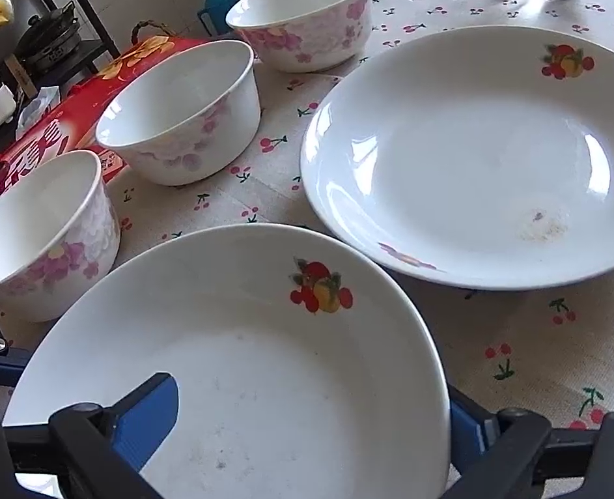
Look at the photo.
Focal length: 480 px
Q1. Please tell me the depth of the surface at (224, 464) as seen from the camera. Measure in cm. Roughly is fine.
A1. 16 cm from the camera.

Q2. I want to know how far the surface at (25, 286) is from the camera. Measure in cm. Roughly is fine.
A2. I'd say 20 cm.

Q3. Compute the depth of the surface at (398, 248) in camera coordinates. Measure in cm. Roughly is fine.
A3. The camera is 20 cm from the surface at (398, 248).

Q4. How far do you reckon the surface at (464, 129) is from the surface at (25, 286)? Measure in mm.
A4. Somewhere around 237 mm.

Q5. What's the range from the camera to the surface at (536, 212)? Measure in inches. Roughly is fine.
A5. Its depth is about 8 in.

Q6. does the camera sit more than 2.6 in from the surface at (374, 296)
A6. Yes

